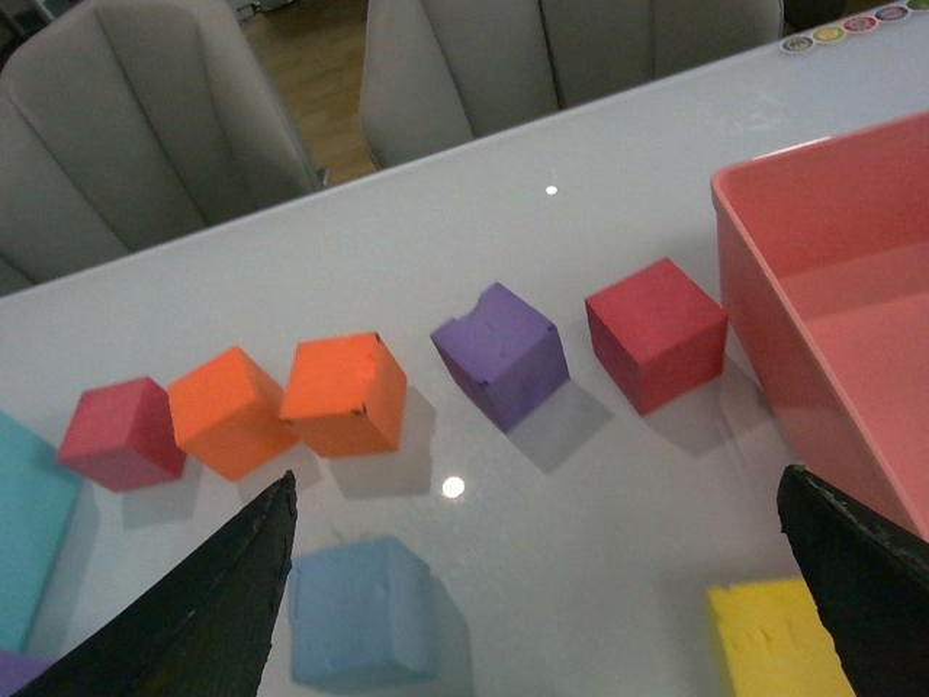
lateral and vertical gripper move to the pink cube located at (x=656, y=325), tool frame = Right by 10.1 cm and down by 8.2 cm
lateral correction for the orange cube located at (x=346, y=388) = Left
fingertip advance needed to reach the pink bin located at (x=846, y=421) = 11.2 cm
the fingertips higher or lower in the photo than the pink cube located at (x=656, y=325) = Lower
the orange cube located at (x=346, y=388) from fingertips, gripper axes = Left by 8.5 cm, down by 13.4 cm and forward by 23.3 cm
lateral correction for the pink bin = Right
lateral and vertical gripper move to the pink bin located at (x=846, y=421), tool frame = Right by 14.5 cm and down by 6.9 cm
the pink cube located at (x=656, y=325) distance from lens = 33.3 cm
